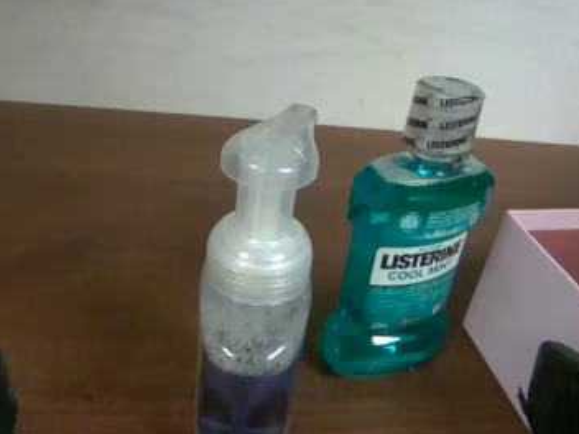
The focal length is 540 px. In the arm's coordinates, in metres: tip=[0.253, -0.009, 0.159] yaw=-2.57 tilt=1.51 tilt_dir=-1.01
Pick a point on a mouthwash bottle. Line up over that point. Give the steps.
Mouthwash bottle: at (410, 275)
Where the gripper would land: below the image
Offset right in the image ~ 0.079 m
Offset up in the image ~ 0.148 m
Image right, in the arm's axes = (cos(yaw), sin(yaw)) = (cos(-2.57), sin(-2.57)) = (-0.841, -0.541)
Image up, in the arm's axes = (-sin(yaw), cos(yaw)) = (0.541, -0.841)
Move = offset right * image right + offset up * image up = 0.079 * (-0.841, -0.541) + 0.148 * (0.541, -0.841) = (0.014, -0.167) m
Goal = tip + move = (0.253, -0.009) + (0.014, -0.167) = (0.267, -0.176) m
Distance to move = sqrt(0.014**2 + (-0.167)**2) = 0.168 m
Lined up before the move (within 0.02 m)? 0.168 >= 0.02, so no
